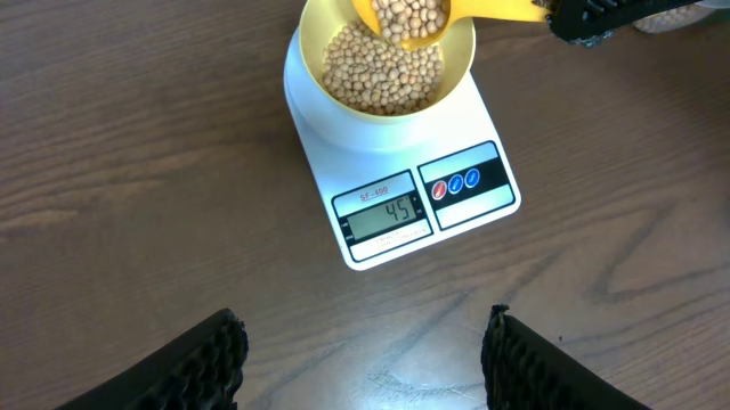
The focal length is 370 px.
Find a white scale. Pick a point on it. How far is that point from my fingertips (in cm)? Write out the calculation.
Where the fingertips would meet: at (364, 337), depth ≈ 9.5 cm
White scale: at (414, 177), depth ≈ 29.5 cm
Forward = object depth - fingertip depth = 29.5 - 9.5 = 20.0 cm
Right of the fingertips ≈ 3.8 cm
Down from the fingertips ≈ -5.7 cm
Distance = √(forward² + right² + down²) = √(20.0² + 3.8² + (-5.7)²) = 21.1 cm
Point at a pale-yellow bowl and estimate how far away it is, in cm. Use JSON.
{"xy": [321, 24], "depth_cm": 26.4}
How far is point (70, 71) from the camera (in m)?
0.33
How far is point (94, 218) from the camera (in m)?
0.30
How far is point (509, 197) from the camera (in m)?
0.30
